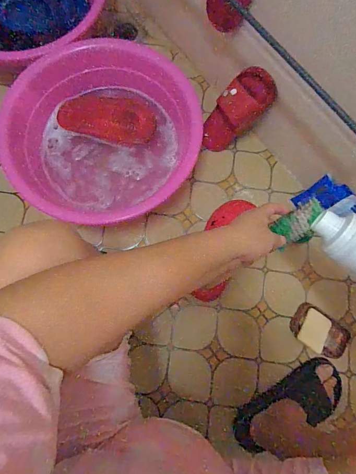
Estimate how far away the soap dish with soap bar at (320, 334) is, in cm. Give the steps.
Opposite edges: (293, 314), (345, 351)
Real span ~ 14.5 cm
Span in the image = sqrt((345 - 293)**2 + (351 - 314)**2) = 64 px
Focal length ~ 310 px
Distance from the camera = focal length * real span / span in the image = 310 * 14.5 / 64 = 70.2 cm
